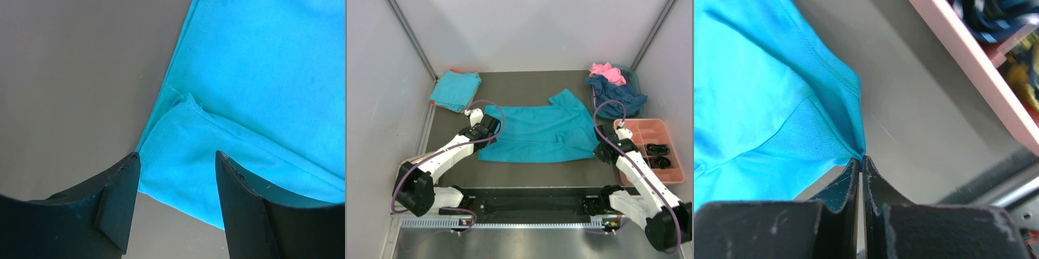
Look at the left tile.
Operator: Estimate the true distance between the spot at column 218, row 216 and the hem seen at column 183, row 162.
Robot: 7.5 centimetres
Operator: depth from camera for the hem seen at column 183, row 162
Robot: 22.5 centimetres
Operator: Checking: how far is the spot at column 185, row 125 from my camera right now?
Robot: 21.8 centimetres
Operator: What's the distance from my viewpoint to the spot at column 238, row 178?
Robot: 9.5 centimetres
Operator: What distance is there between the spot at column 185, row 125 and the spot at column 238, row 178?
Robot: 12.6 centimetres
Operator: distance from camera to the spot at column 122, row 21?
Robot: 20.9 centimetres
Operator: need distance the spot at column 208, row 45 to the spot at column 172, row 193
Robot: 16.0 centimetres
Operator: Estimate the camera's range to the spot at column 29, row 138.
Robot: 22.9 centimetres
